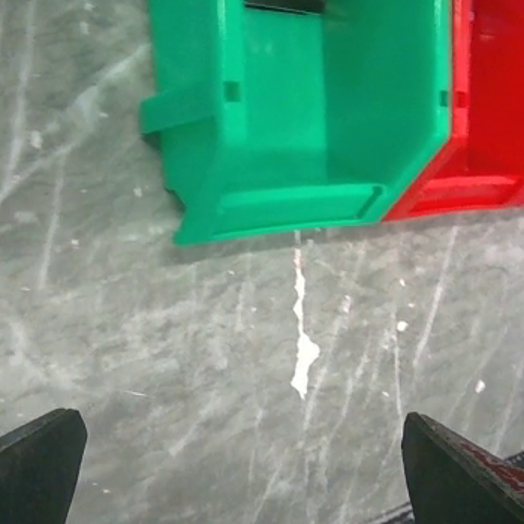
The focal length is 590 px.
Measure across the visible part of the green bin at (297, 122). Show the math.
Physical size ~ 13.9 cm
Edges: (141, 116), (449, 116)
Size in pixels = 449 - 141 = 308 px
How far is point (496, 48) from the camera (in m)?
0.364
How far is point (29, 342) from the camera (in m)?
0.260
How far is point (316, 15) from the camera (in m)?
0.309
